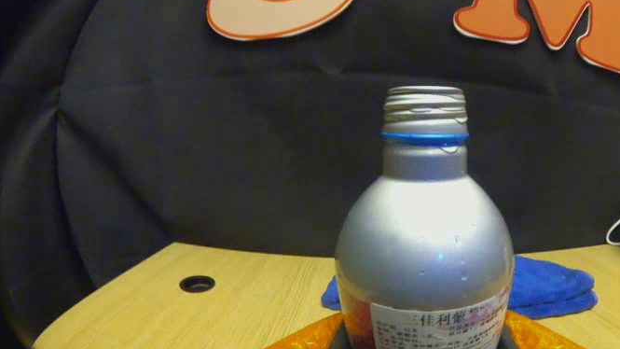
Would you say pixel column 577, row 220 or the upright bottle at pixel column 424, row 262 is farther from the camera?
pixel column 577, row 220
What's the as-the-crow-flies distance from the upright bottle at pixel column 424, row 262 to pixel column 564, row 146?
404 mm
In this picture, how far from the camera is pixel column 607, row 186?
302 mm
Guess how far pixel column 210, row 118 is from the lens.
406 mm
